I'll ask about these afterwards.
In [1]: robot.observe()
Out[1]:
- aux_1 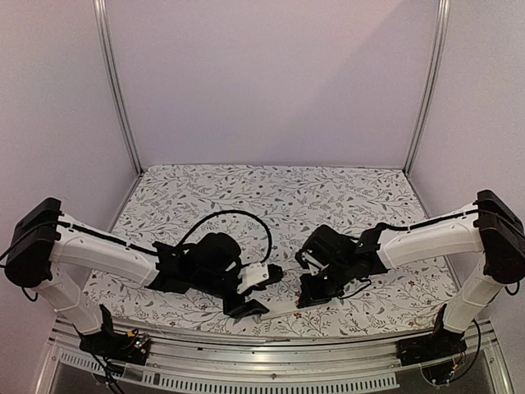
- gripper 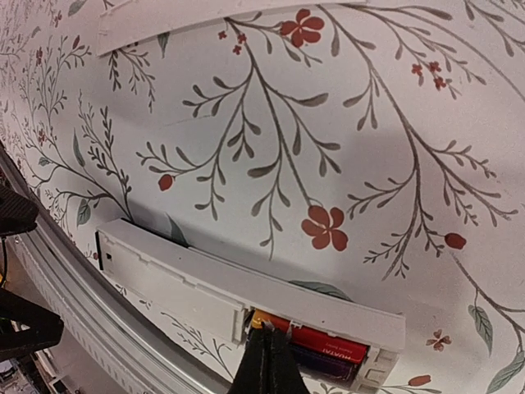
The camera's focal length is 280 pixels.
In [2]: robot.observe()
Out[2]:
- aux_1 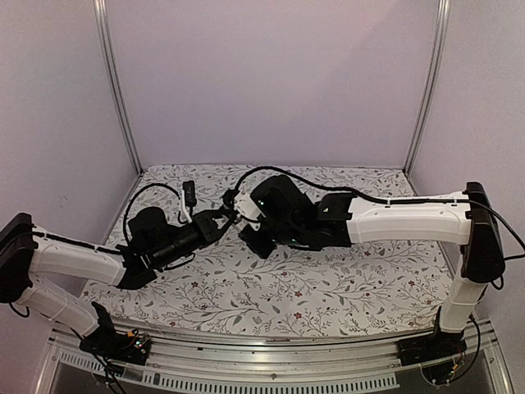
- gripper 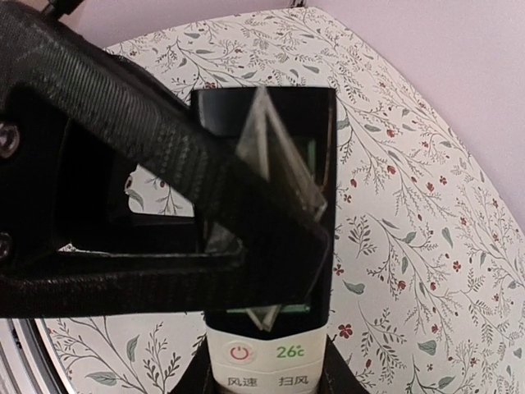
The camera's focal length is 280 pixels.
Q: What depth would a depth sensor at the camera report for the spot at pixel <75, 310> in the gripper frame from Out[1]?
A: It's about 22.6 cm away.
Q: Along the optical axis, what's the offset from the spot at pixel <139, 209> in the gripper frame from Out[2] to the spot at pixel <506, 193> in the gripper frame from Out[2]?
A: The spot at pixel <506, 193> in the gripper frame from Out[2] is farther by 12.6 cm.
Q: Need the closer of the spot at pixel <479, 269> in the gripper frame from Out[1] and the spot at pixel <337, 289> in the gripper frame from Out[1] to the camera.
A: The spot at pixel <479, 269> in the gripper frame from Out[1], it seems.
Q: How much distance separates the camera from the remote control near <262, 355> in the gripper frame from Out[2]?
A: It's about 5.7 cm away.
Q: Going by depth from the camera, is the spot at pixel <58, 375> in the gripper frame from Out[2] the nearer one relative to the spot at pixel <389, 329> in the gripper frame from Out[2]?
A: yes
